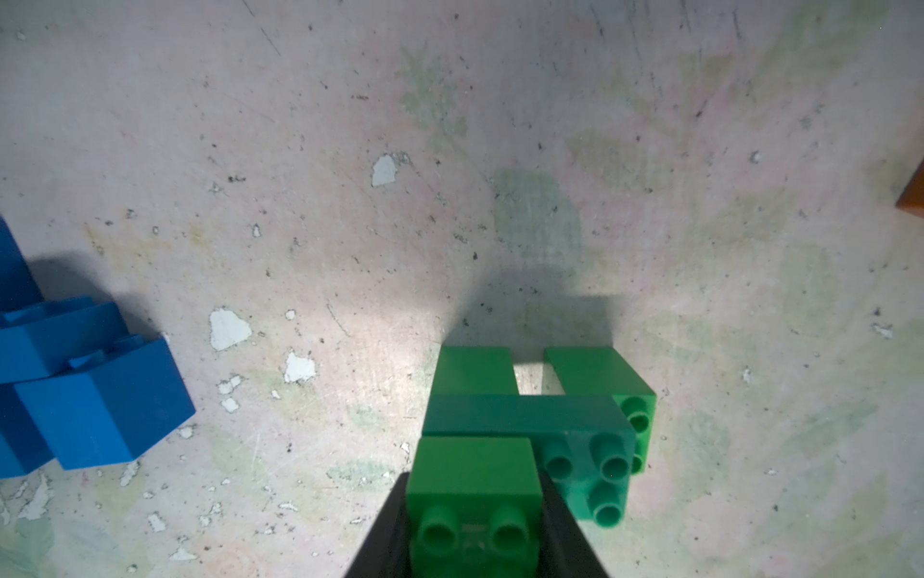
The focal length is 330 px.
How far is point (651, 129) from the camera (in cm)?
12.2
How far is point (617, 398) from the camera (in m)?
0.115
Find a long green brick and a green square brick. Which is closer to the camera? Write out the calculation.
Long green brick: at (588, 370), depth ≈ 13.0 cm
Green square brick: at (473, 482), depth ≈ 7.3 cm
Comparison: 7.3 < 13.0
Closer to the camera: green square brick
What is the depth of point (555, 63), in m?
0.118
